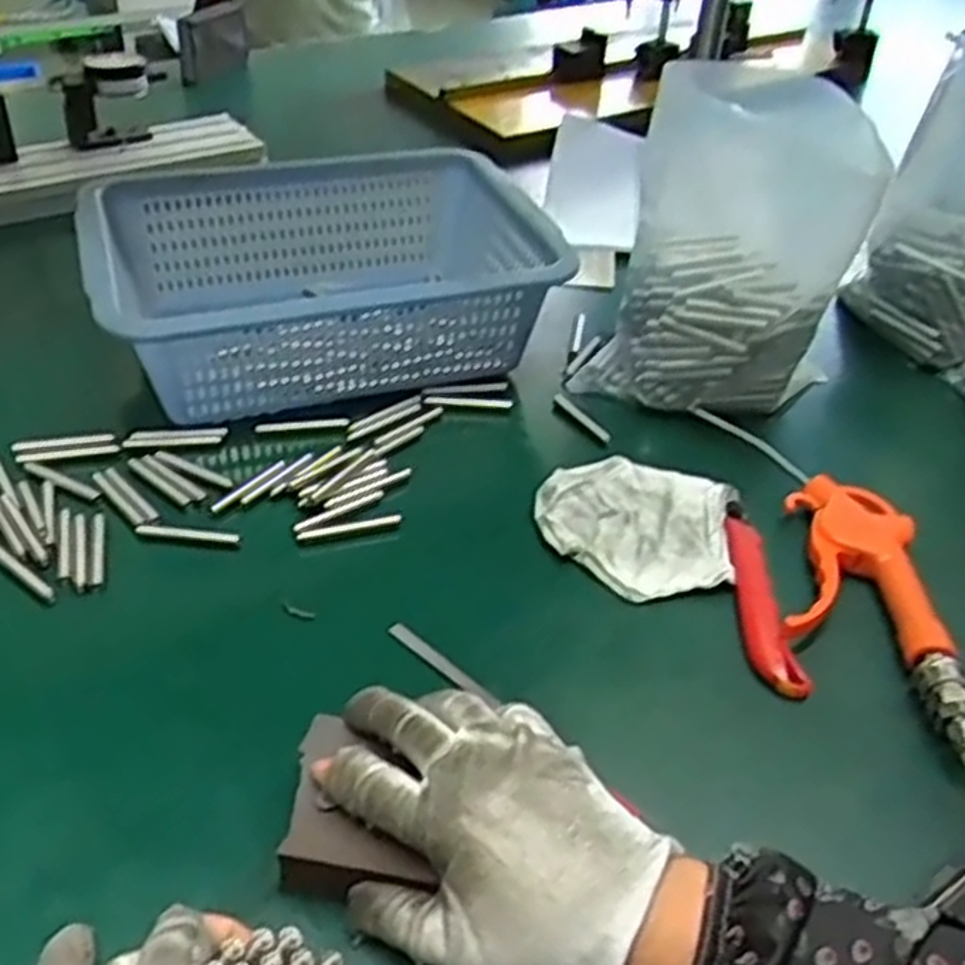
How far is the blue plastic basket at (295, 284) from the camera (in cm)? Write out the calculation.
Endpoints: (91, 313), (578, 259)
Actual span ≈ 34.3 cm
Span in pixels = sqrt((578 - 91)^2 + (313 - 259)^2) = 490 px
Focal length ≈ 1010 px
Depth = focal length * actual span / span in pixels = 1010 * 34.3 / 490 = 70.7 cm
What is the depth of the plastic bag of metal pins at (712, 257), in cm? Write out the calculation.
Endpoints: (787, 73), (683, 411)
Actual span ≈ 22.3 cm
Span in pixels = sqrt((787 - 683)^2 + (411 - 73)^2) = 354 px
Depth = focal length * actual span / span in pixels = 1010 * 22.3 / 354 = 63.6 cm
